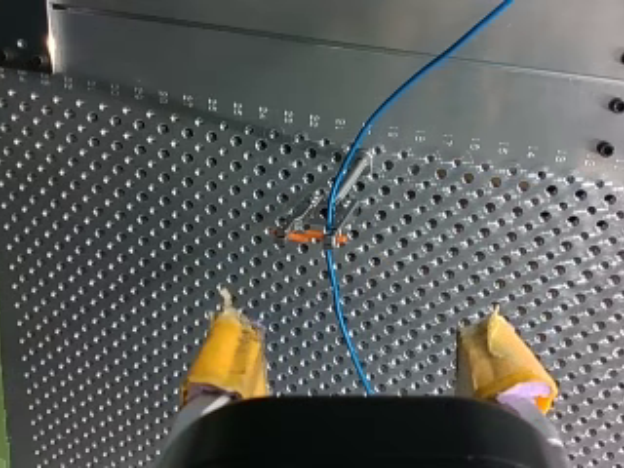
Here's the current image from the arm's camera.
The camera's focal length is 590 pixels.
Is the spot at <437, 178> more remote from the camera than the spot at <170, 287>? No.
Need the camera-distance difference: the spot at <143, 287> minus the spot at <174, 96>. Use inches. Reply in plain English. Measured from the camera, the spot at <143, 287> sits behind the spot at <174, 96> by 2.9 inches.
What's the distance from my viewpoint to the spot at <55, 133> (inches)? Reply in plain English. From where the picture was taken, the spot at <55, 133> is about 19.7 inches away.
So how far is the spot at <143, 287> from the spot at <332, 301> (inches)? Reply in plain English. A string stretched from the spot at <143, 287> to the spot at <332, 301> would measure 6.8 inches.
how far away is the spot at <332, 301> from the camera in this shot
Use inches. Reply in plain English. The z-distance from the camera to the spot at <332, 301> is 19.4 inches.
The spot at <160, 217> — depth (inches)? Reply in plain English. The z-distance from the camera to the spot at <160, 217> is 19.9 inches.
